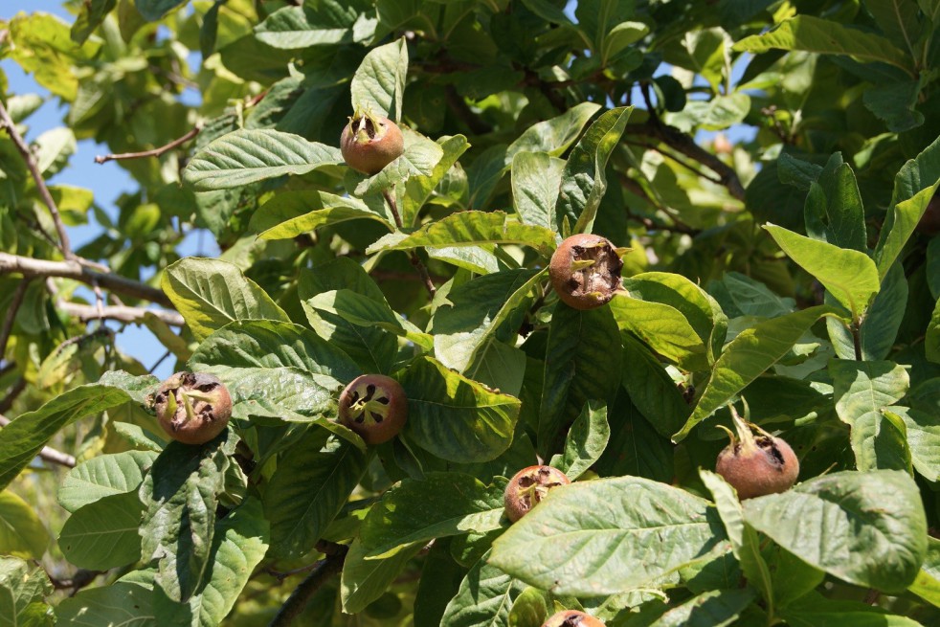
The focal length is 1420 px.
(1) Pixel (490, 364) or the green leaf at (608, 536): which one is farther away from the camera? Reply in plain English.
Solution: Between pixel (490, 364) and the green leaf at (608, 536), the greater distance from the camera belongs to pixel (490, 364).
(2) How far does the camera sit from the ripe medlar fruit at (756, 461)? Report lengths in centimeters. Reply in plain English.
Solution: From the viewpoint of this photo, the ripe medlar fruit at (756, 461) is 64.9 centimetres away.
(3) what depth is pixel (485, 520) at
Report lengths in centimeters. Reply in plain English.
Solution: The picture puts pixel (485, 520) at a depth of 71.7 centimetres.
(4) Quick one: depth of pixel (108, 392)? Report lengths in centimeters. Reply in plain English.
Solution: Pixel (108, 392) is at a depth of 71.5 centimetres.
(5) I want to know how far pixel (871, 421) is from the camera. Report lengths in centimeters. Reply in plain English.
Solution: The camera is separated from pixel (871, 421) by 70.7 centimetres.
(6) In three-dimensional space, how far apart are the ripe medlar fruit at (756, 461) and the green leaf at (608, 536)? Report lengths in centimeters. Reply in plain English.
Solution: Going straight from the ripe medlar fruit at (756, 461) to the green leaf at (608, 536) covers 7.6 centimetres.
